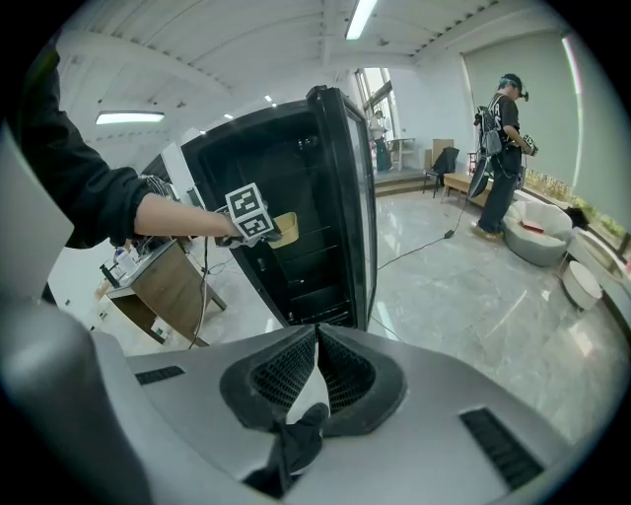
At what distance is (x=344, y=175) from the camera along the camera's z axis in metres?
0.341

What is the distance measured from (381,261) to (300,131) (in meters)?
1.170

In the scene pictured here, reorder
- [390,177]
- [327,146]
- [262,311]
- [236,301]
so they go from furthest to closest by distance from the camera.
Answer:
[390,177] → [236,301] → [262,311] → [327,146]

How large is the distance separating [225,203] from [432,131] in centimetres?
403.1

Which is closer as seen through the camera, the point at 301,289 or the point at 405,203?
the point at 301,289

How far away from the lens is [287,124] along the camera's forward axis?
0.303 m

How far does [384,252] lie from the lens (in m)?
1.328

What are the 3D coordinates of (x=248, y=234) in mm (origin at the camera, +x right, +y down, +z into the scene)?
(-143, -36, 296)

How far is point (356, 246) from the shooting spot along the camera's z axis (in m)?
0.454

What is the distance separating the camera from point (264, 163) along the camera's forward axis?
377 mm

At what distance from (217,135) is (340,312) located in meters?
0.880

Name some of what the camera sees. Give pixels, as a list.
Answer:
- container (285, 226)

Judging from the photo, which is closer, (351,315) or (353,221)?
(353,221)

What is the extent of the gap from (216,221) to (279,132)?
27.5cm

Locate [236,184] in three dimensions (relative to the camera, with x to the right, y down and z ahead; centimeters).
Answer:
(-23.4, -19.3, 38.0)

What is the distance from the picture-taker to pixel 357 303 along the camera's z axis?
0.613 m

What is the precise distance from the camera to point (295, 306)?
2.591ft

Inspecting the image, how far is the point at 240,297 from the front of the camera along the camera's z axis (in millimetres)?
1293
